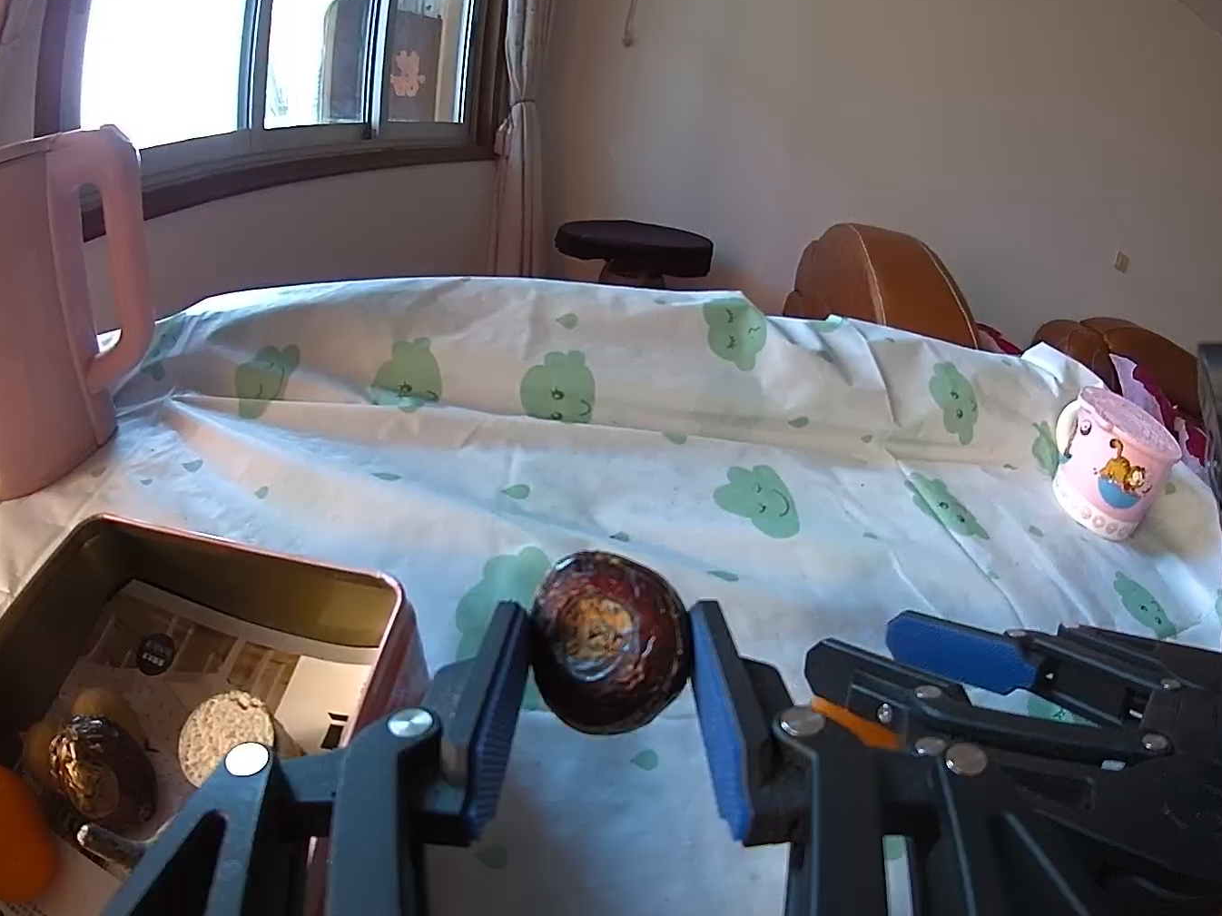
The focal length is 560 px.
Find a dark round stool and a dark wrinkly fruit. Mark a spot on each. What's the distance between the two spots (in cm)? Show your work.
Dark round stool: at (635, 251), depth ≈ 184.2 cm
Dark wrinkly fruit: at (615, 648), depth ≈ 11.1 cm
Difference across the image ≈ 83.7 cm
Depth difference = 184.2 − 11.1 = 173.1 cm
Distance = √(difference across the image² + depth difference²) = √(83.7² + 173.1²) = 192.3 cm
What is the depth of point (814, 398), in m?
0.332
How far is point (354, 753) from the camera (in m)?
0.068
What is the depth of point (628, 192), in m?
2.211
